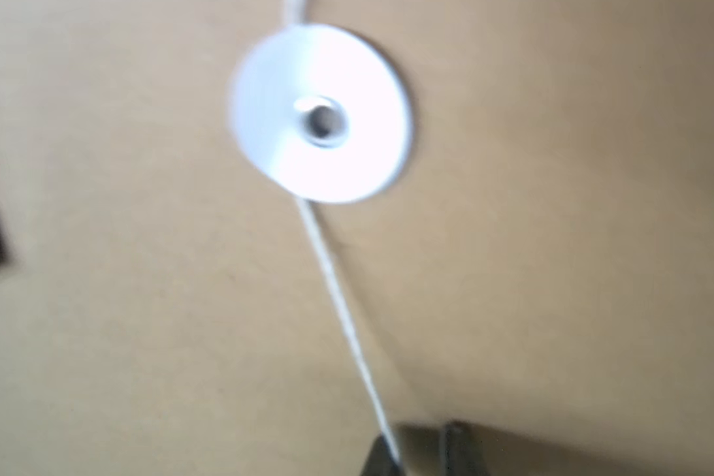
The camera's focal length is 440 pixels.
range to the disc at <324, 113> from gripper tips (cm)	7.1
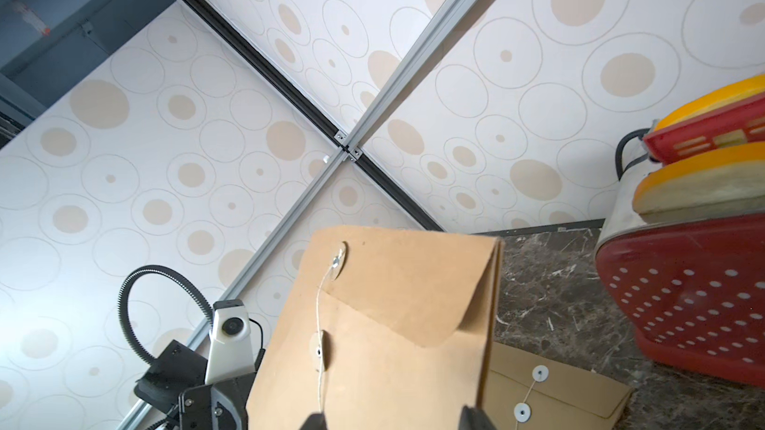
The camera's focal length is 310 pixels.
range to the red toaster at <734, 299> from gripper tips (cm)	29.5
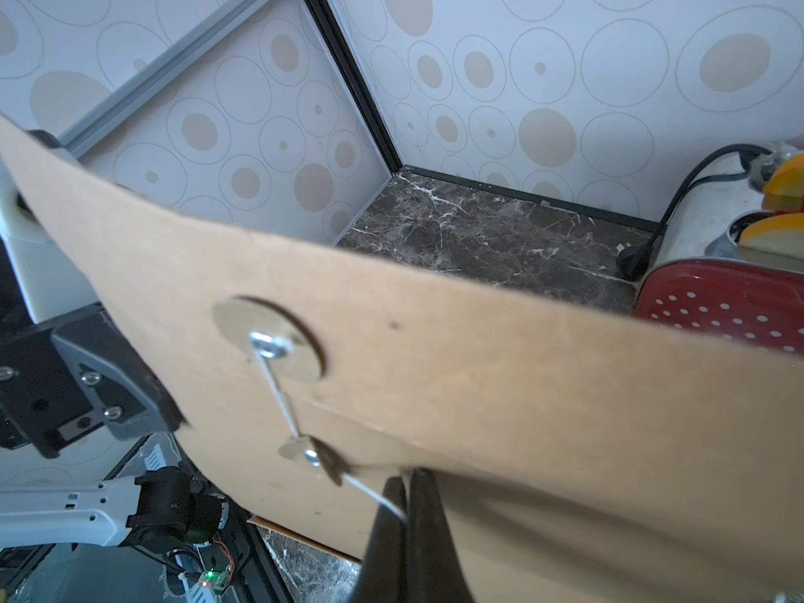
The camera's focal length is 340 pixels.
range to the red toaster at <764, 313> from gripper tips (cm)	33.5
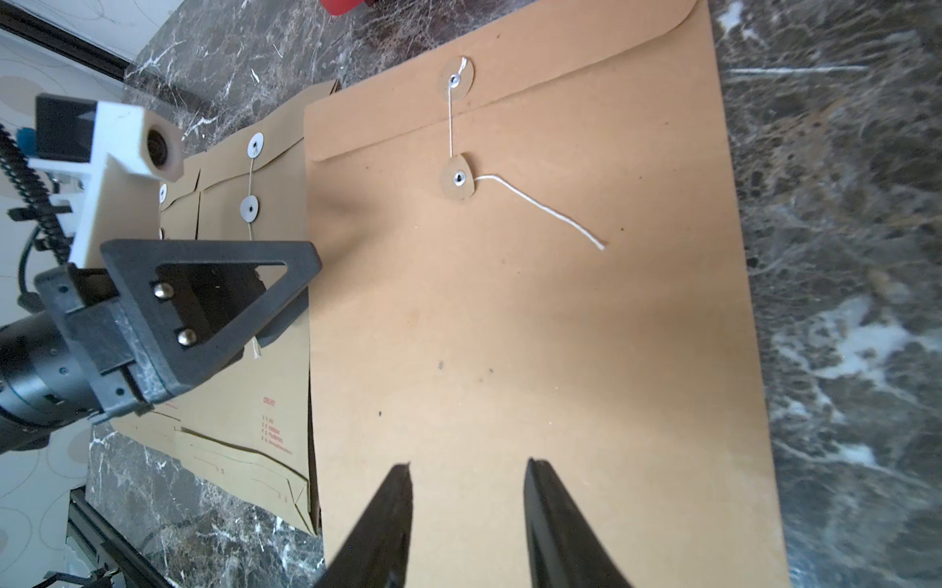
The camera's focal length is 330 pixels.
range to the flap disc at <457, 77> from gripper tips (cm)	19.9
